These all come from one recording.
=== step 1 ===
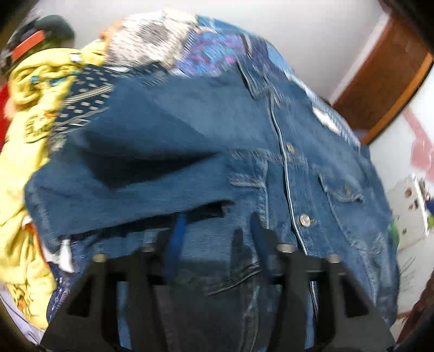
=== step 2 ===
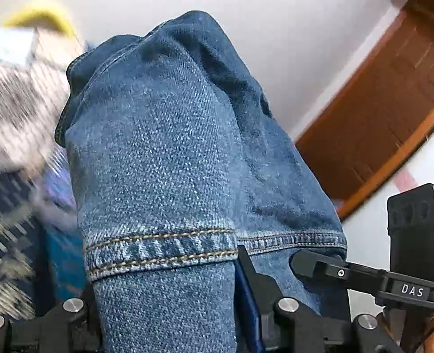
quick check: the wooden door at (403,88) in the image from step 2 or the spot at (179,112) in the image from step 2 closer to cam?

Looks like the spot at (179,112) in the image from step 2.

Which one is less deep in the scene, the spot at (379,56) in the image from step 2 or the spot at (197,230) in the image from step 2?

The nearer one is the spot at (197,230) in the image from step 2.

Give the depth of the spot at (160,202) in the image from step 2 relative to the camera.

Around 9 centimetres.

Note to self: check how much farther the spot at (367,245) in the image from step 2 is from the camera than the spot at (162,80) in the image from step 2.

The spot at (367,245) in the image from step 2 is 110 centimetres farther back.

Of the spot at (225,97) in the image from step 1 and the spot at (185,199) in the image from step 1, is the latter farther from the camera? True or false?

False

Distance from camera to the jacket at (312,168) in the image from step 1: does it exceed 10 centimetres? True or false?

True

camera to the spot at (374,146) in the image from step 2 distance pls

Roughly 178 centimetres.

